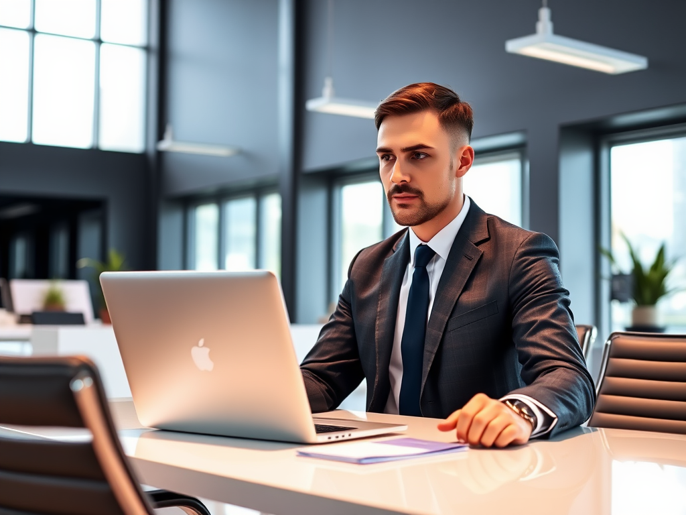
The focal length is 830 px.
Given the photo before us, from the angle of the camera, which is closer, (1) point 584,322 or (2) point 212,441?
(2) point 212,441

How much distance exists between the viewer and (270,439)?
126cm

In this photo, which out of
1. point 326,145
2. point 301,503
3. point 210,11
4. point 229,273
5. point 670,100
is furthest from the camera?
point 210,11

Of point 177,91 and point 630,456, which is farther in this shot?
point 177,91

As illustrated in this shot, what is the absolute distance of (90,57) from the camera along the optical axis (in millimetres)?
10758

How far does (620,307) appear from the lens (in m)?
5.85

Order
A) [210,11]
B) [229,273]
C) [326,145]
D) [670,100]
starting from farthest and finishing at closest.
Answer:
[210,11], [326,145], [670,100], [229,273]

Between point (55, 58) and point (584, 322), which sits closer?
point (584, 322)

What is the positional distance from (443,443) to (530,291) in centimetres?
47

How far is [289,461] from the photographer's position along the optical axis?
3.57ft

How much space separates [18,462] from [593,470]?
2.25 feet

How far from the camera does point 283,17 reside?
27.5 feet

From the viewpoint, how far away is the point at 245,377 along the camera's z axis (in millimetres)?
1202

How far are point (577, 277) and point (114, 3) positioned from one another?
792 cm

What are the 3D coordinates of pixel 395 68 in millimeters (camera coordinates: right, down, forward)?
(442, -1586, 7016)

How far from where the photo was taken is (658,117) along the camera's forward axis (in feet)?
17.7

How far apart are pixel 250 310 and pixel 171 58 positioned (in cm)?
1029

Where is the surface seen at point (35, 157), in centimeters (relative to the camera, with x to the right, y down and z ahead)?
(-377, -122, 1023)

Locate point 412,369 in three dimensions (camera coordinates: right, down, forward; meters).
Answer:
(0.14, 0.22, 1.67)

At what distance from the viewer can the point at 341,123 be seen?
7.70 meters

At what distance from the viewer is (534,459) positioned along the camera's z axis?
1115 mm

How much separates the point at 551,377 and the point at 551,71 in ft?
15.7

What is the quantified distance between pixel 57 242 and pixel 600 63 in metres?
10.0
